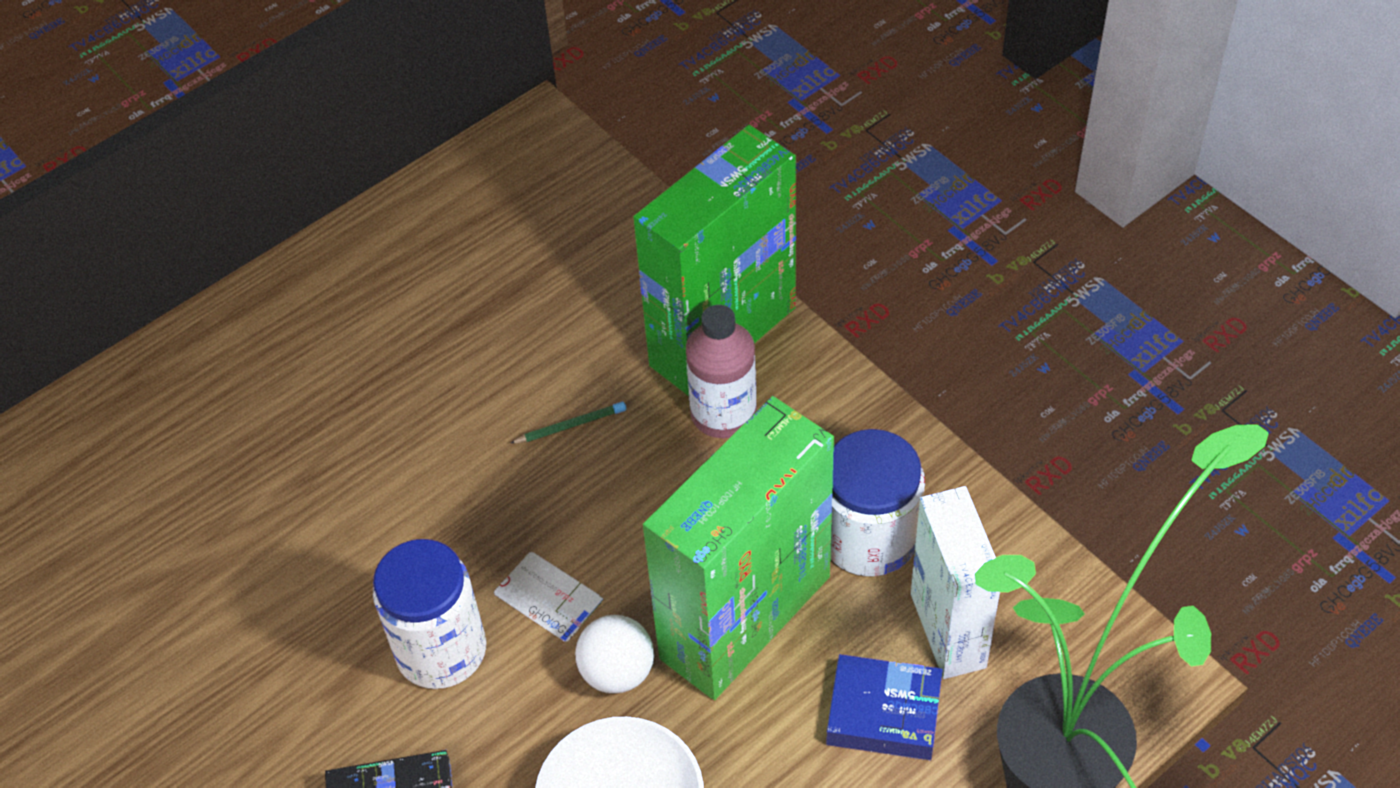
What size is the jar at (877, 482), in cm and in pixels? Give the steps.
Actual size: about 13.3 cm
Edges: (875, 575), (879, 430)
Size in the image = sqrt((879 - 875)^2 + (575 - 430)^2) = 145 px
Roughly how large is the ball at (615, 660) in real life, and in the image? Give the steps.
Actual size: about 6.5 cm
Edges: (615, 615), (615, 692)
Size in the image = 692 - 615 = 77 px
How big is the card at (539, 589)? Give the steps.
Actual size: about 8.3 cm
Edges: (512, 571), (585, 620)
Size in the image = sqrt((585 - 512)^2 + (620 - 571)^2) = 88 px
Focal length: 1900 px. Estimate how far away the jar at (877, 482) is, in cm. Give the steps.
Distance = focal length * actual size / size in the image = 1900 * 13.3 / 145 = 174.3 cm
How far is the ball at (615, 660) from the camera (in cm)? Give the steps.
Distance = focal length * actual size / size in the image = 1900 * 6.5 / 77 = 160.4 cm
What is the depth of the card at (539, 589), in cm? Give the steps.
Distance = focal length * actual size / size in the image = 1900 * 8.3 / 88 = 179.2 cm
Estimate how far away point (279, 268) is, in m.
1.948
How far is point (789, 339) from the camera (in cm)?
186.7
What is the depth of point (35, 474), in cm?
181.1
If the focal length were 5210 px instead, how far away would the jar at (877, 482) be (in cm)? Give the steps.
Distance = focal length * actual size / size in the image = 5210 * 13.3 / 145 = 477.9 cm
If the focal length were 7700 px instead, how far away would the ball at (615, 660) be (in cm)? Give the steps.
Distance = focal length * actual size / size in the image = 7700 * 6.5 / 77 = 650.0 cm
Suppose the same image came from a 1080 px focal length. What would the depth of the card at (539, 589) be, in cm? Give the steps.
Distance = focal length * actual size / size in the image = 1080 * 8.3 / 88 = 101.9 cm
